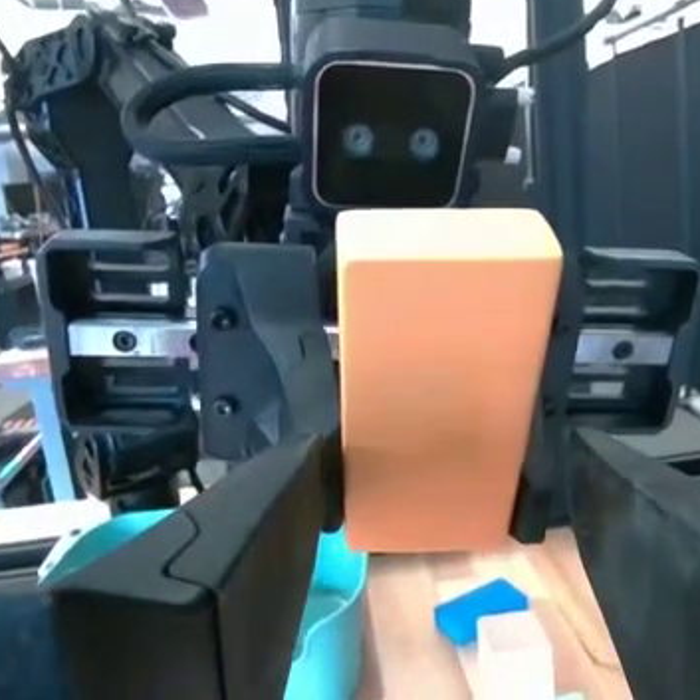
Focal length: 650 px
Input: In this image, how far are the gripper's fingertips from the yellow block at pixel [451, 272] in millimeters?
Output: 38
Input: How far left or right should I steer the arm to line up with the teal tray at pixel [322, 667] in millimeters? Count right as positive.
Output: -49
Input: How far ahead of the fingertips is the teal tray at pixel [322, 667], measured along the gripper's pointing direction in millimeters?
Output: 175
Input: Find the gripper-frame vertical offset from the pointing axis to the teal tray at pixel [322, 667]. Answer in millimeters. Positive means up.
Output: -230
